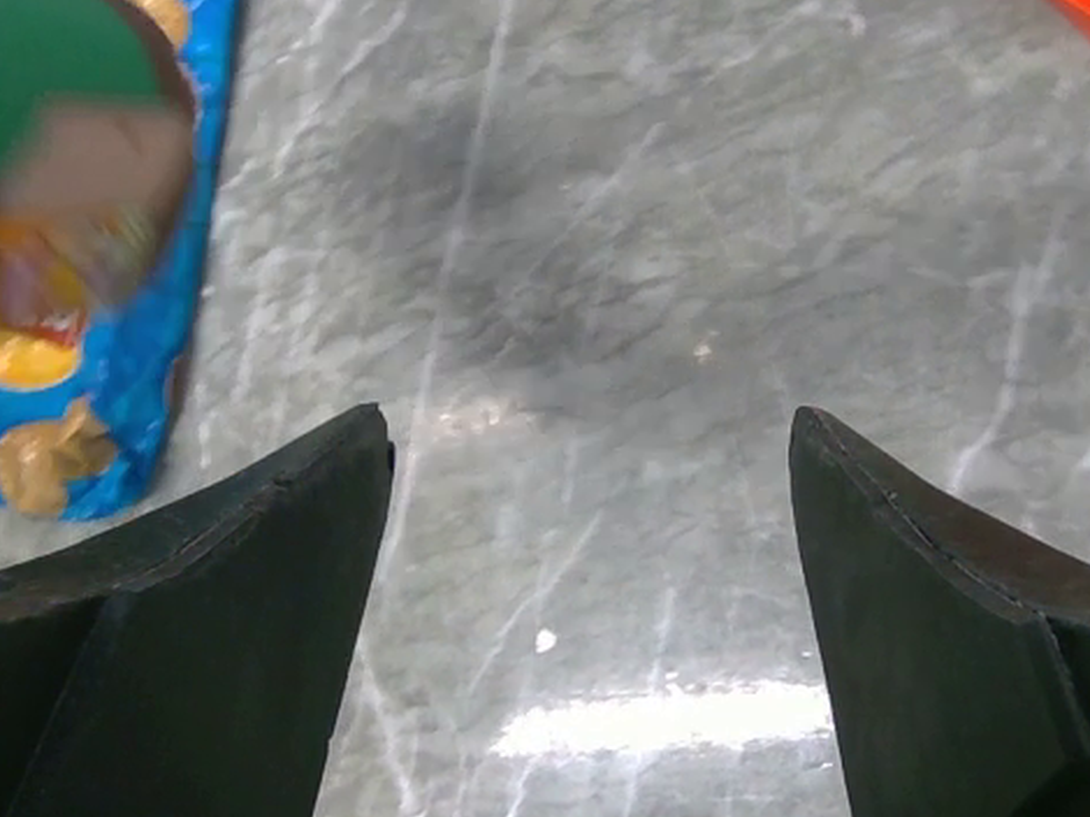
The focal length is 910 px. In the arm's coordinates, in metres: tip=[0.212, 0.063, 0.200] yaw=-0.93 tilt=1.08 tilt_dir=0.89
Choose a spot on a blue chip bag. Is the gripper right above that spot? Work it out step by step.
Blue chip bag: pixel (52, 428)
Where the gripper would land: (834, 445)
Offset right in the picture ≈ -0.373 m
Offset up in the picture ≈ 0.006 m
Picture right, in the arm's axes = (cos(yaw), sin(yaw)) = (cos(-0.93), sin(-0.93)) = (0.598, -0.802)
Picture up, in the arm's axes = (-sin(yaw), cos(yaw)) = (0.802, 0.598)
Move = offset right × picture right + offset up × picture up = -0.373 × (0.598, -0.802) + 0.006 × (0.802, 0.598) = (-0.218, 0.303) m
New position = tip + move = (0.212, 0.063) + (-0.218, 0.303) = (-0.006, 0.366) m
Distance to move = √((-0.218)² + 0.303²) = 0.373 m
Lined up (within 0.02 m)? 0.373 ≥ 0.02, so no
